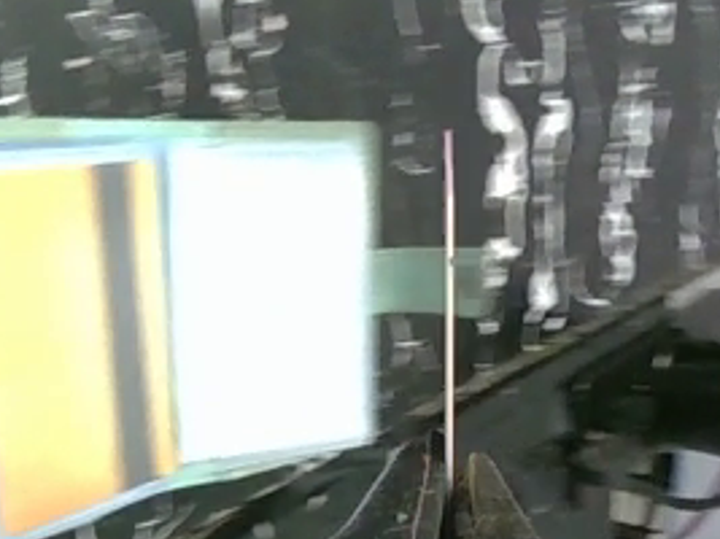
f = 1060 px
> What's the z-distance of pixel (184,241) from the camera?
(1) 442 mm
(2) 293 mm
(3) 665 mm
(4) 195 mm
(2)
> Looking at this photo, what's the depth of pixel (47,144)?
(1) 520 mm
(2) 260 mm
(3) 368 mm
(2)
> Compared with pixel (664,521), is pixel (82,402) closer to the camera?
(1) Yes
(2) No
(1)
